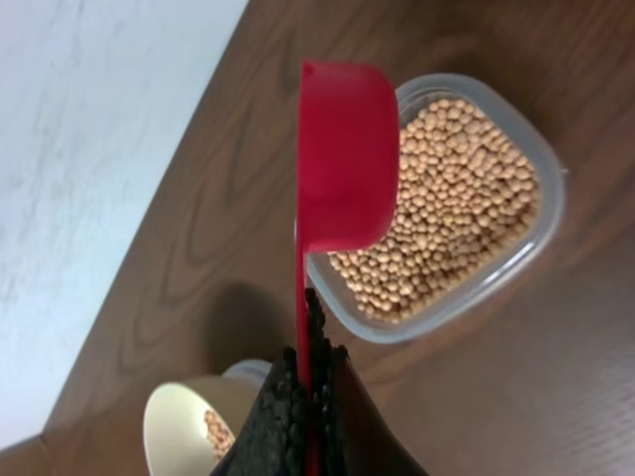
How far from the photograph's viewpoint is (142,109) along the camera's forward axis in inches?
16.75

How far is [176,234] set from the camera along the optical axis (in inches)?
20.50

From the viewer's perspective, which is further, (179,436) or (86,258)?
(86,258)

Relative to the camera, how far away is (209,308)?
496mm

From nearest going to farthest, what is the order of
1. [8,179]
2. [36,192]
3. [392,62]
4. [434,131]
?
[434,131] → [392,62] → [8,179] → [36,192]

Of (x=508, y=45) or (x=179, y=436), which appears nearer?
(x=508, y=45)

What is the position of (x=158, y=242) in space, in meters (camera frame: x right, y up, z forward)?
(-0.207, -0.006, 0.549)

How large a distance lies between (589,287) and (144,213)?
19.43 inches

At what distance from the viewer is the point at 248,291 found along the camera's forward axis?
0.451 m

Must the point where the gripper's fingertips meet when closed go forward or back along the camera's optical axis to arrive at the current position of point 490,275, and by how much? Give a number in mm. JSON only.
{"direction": "forward", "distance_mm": 135}

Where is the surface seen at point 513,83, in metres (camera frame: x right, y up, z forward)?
(0.123, 0.097, 0.272)

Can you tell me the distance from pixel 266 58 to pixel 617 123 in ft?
0.924

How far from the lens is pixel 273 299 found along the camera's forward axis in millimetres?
429

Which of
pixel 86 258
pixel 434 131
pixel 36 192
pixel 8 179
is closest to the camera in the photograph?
pixel 434 131

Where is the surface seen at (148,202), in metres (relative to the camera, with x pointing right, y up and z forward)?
(-0.218, 0.045, 0.546)

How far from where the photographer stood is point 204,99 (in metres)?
0.458

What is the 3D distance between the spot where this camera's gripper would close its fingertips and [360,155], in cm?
5.5

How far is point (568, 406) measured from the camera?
276 millimetres

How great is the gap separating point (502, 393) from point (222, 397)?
21.7cm

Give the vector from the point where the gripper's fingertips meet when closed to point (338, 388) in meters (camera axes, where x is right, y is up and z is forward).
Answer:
(0.008, 0.008, -0.018)

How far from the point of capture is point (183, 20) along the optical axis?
377 millimetres

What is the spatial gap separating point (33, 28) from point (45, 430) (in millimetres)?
956

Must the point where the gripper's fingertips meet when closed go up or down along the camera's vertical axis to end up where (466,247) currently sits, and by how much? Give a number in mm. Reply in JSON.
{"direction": "up", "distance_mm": 29}

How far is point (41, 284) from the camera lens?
54.8 centimetres

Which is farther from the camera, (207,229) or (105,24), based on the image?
(207,229)

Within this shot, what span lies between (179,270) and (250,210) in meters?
0.154

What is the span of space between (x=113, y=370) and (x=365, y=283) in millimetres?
565
